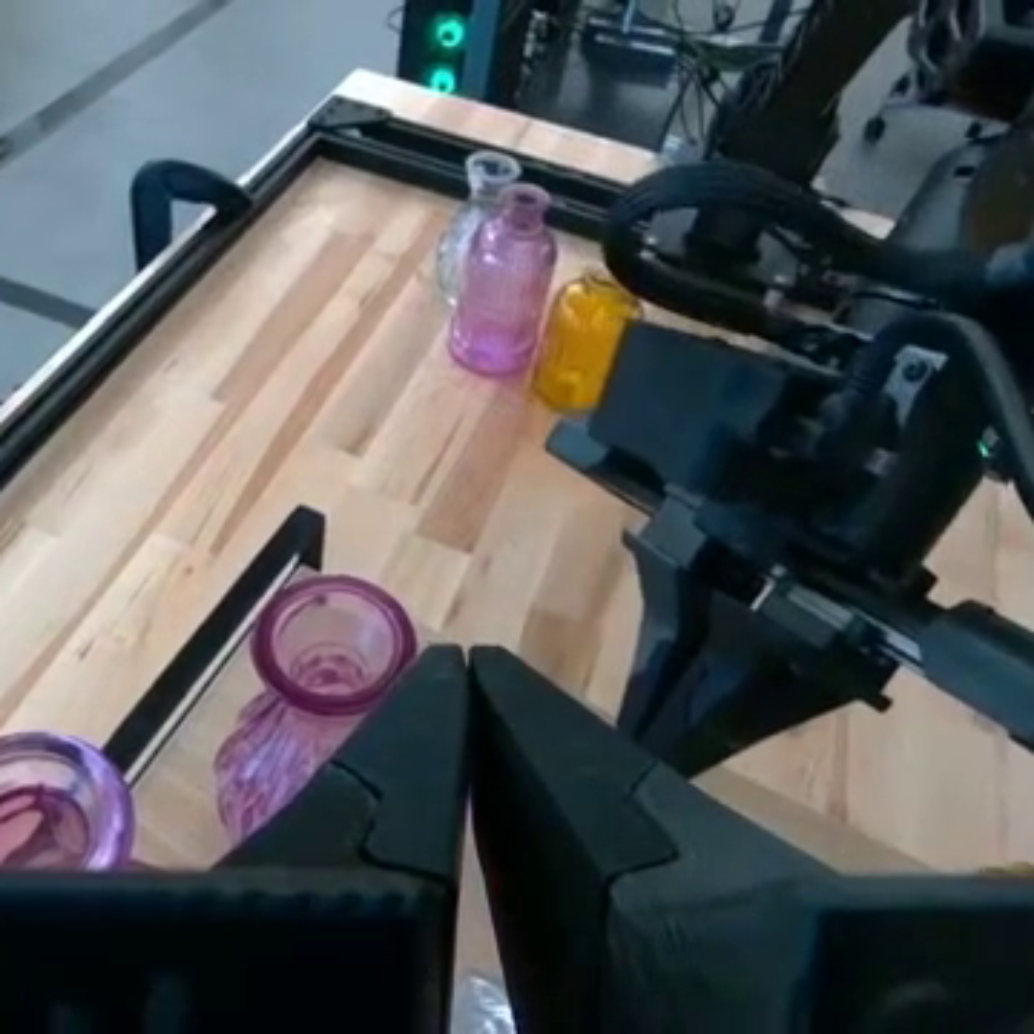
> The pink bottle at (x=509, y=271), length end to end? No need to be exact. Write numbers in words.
thirteen centimetres
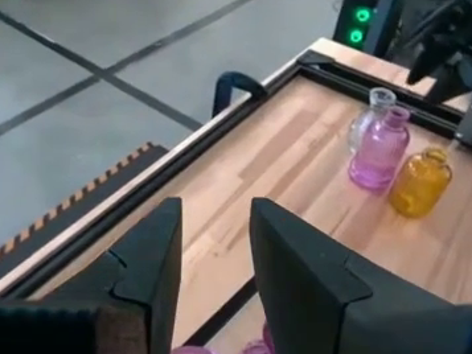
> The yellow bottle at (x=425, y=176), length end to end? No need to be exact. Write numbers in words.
eleven centimetres
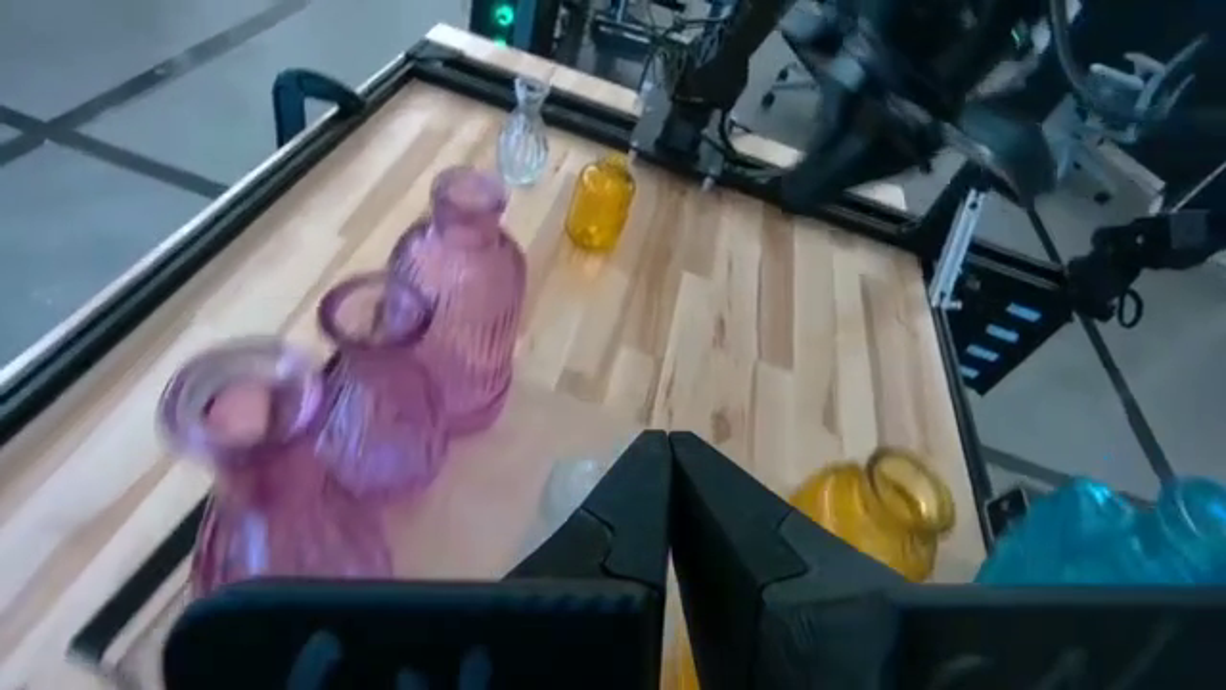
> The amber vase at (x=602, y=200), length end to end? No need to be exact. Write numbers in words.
ten centimetres
